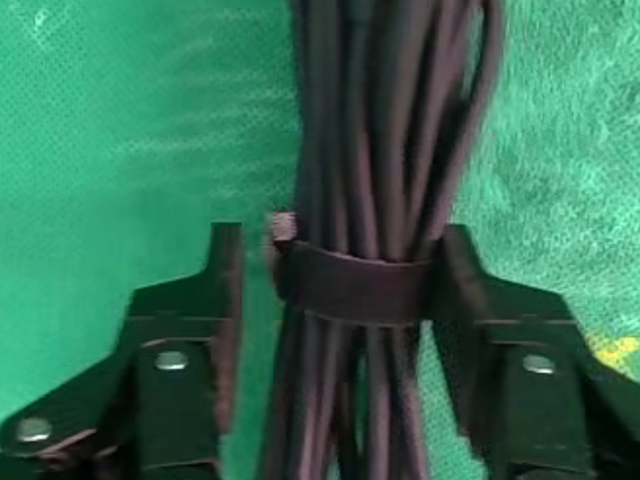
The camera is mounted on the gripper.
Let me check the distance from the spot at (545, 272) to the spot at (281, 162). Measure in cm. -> 5.7 centimetres
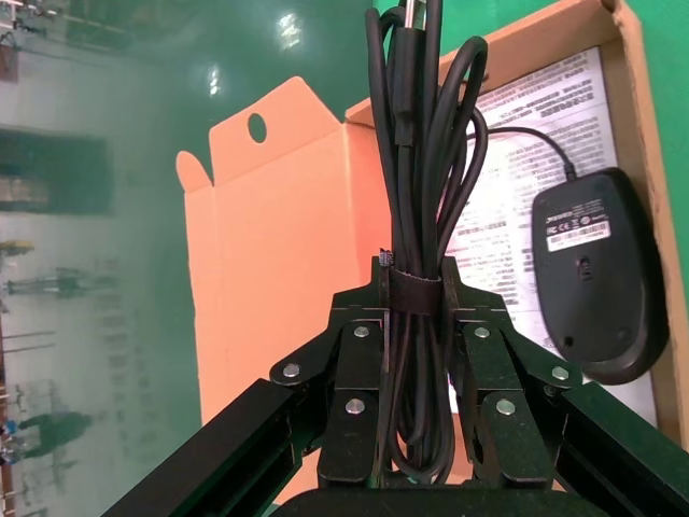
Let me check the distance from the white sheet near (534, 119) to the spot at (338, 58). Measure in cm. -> 18.1 centimetres
